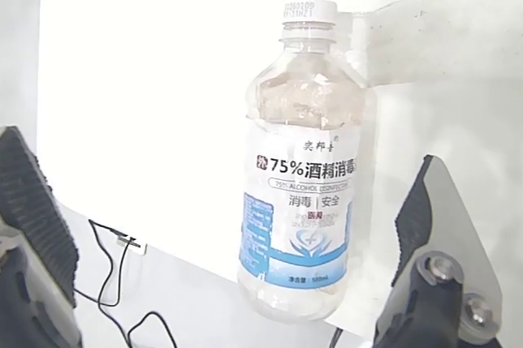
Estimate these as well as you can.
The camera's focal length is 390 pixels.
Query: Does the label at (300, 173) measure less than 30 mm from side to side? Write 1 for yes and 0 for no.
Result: 0
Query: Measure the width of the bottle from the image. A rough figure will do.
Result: 60 mm.
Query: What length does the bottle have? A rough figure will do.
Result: 173 mm.
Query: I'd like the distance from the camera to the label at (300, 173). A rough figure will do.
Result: 202 mm.
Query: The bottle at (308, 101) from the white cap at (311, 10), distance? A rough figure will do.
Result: 46 mm.
